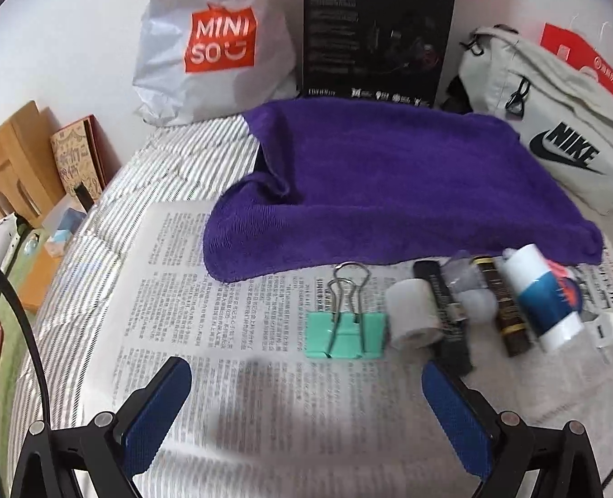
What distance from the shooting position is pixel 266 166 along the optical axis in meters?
0.212

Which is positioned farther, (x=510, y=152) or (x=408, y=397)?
(x=510, y=152)

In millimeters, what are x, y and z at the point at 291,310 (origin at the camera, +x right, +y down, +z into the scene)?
(-9, 37, 163)

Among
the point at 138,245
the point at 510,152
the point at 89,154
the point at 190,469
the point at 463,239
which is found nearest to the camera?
the point at 190,469

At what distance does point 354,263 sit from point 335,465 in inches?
4.87

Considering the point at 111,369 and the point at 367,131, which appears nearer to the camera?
the point at 111,369

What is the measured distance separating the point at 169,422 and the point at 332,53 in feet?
1.432

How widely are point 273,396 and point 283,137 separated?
0.237 m

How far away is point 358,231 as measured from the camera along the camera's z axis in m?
0.168

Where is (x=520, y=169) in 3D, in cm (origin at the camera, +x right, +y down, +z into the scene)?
(27.4, -11.2, 27.1)

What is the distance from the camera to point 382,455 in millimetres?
103

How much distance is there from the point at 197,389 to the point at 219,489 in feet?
0.183

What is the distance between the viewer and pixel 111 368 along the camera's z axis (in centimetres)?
12.9

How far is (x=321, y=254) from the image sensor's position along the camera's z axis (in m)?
0.176

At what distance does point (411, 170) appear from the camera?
0.833ft

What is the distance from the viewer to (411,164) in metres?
0.261

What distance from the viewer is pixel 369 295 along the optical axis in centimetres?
16.9

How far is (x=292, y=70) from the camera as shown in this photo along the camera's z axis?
0.353 meters

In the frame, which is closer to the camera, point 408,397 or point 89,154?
point 408,397

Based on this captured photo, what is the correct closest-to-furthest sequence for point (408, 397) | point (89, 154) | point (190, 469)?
point (190, 469)
point (408, 397)
point (89, 154)

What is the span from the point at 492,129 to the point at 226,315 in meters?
0.396

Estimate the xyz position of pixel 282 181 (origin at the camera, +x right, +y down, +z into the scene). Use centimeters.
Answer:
(-1.8, -5.2, 20.7)

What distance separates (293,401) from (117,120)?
0.672m
